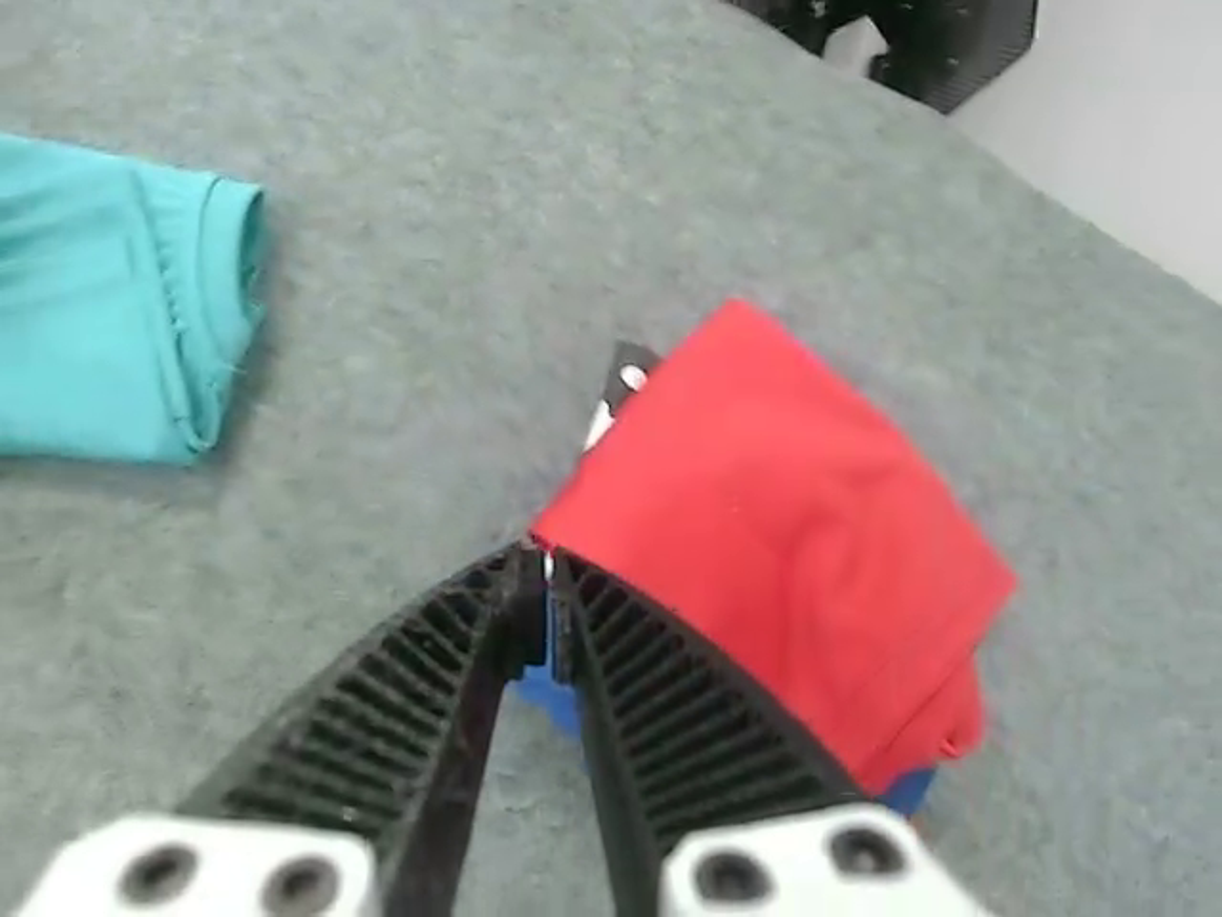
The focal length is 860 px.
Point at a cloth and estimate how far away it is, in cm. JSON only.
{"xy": [128, 258], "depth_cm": 31.6}
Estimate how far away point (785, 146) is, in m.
0.450
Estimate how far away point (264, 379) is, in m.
0.342
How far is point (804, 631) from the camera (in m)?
0.295
